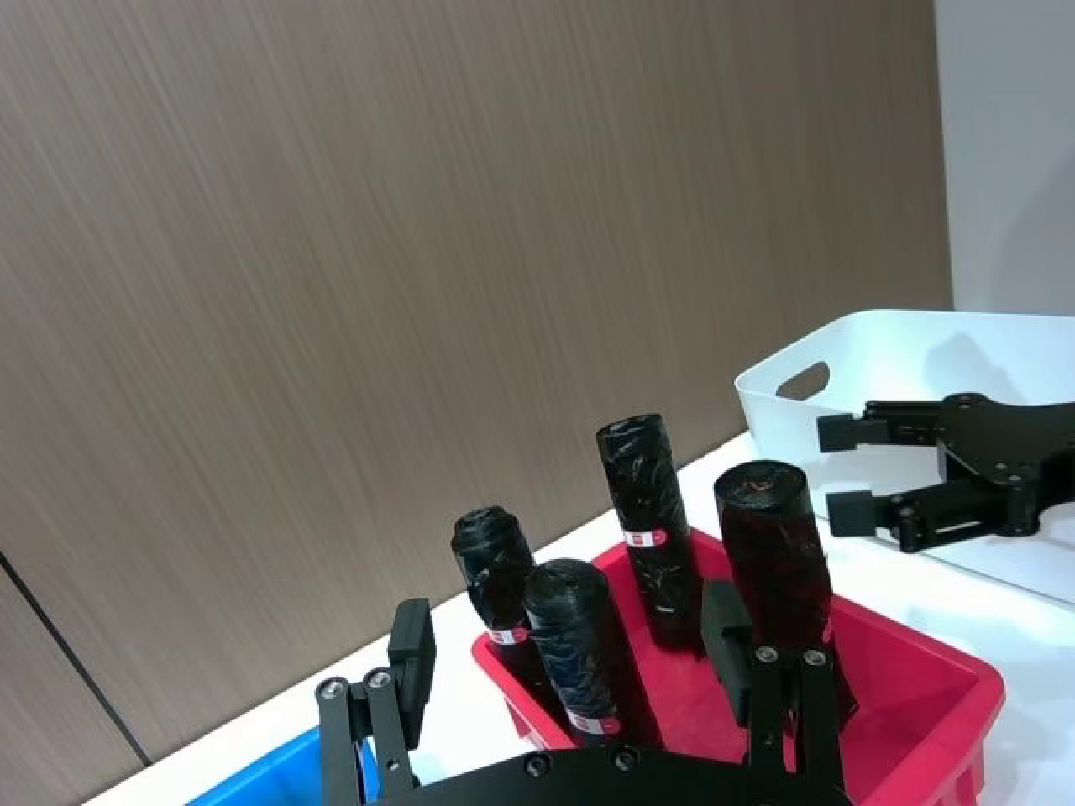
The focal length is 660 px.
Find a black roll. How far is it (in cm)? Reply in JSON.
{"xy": [580, 637], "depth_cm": 29.3}
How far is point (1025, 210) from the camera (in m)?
0.751
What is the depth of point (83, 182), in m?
0.434
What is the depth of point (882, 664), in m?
0.352
